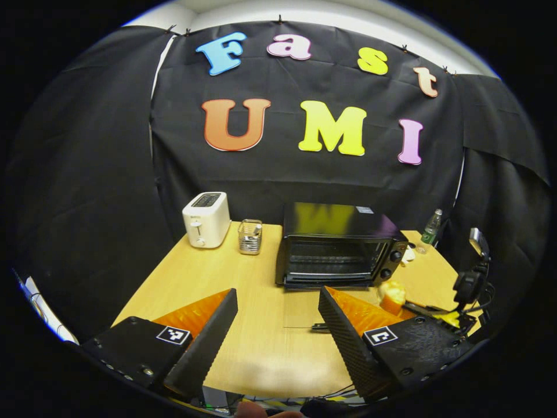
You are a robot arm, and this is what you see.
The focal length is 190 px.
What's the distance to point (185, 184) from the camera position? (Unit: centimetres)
77.2 cm.
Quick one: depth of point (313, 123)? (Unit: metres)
0.738 m.
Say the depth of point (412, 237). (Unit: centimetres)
64.8 cm.
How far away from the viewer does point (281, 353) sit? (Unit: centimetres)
25.0 cm.
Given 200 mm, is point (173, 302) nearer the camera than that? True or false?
False.
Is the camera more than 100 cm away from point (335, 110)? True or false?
False.
